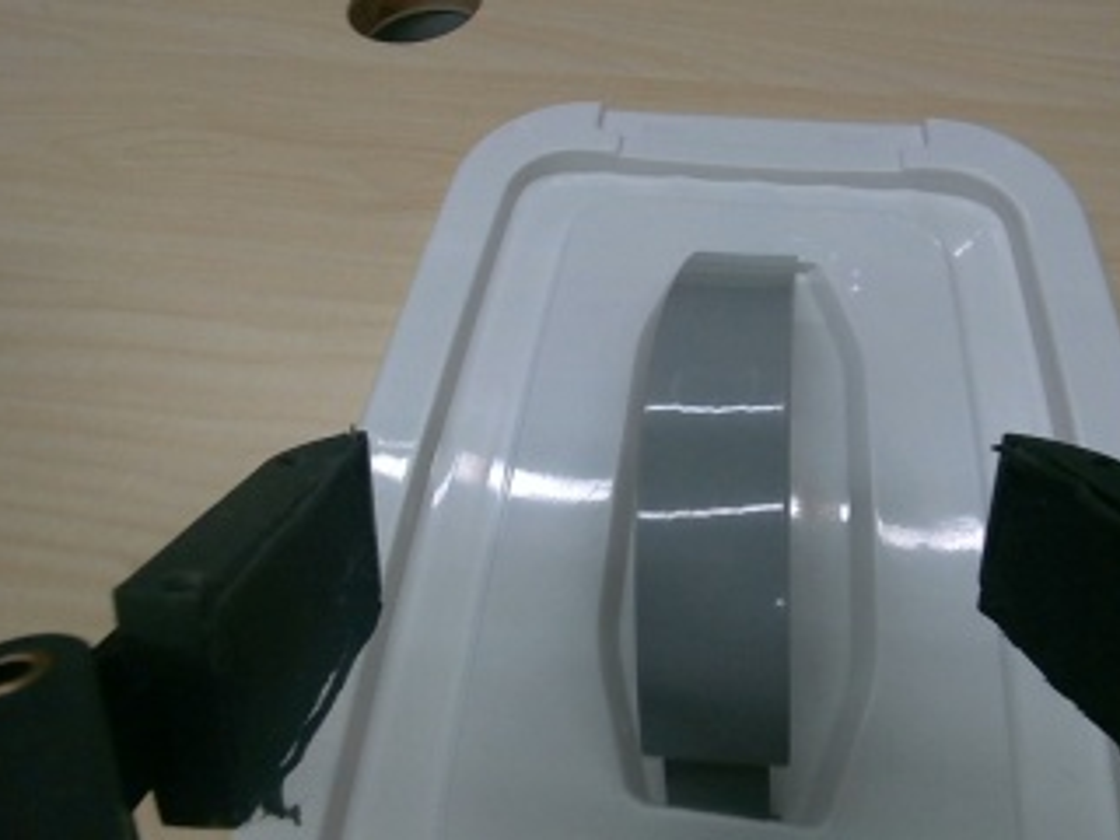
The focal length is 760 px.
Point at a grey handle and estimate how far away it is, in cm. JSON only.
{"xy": [729, 526], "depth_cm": 12.0}
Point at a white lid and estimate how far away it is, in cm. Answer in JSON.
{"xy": [554, 435], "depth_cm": 17.1}
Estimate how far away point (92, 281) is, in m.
0.21
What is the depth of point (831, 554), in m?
0.15
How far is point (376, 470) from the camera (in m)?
0.16
